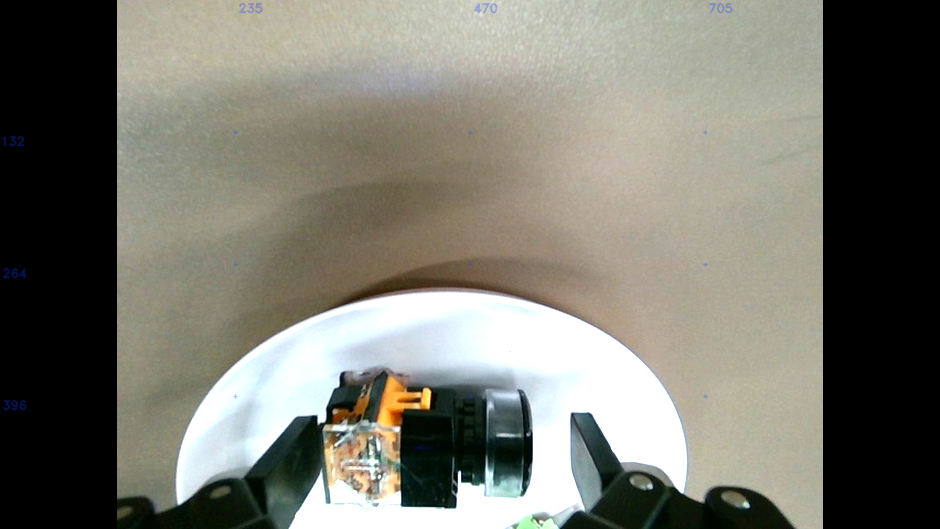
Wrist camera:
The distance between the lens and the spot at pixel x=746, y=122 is 5.1 inches.
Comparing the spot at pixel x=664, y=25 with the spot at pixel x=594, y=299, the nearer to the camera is the spot at pixel x=664, y=25.
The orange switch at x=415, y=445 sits 5.2 inches from the camera.
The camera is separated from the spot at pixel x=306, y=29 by 4.4 inches.
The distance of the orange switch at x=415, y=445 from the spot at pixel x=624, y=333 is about 3.3 inches.
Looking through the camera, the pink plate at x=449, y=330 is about 5.7 inches away.
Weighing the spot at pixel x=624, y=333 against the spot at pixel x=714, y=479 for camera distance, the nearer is the spot at pixel x=624, y=333.
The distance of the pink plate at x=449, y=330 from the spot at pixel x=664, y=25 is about 4.4 inches.
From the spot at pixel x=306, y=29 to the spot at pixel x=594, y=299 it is 4.7 inches.
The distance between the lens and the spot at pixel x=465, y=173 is 5.1 inches.
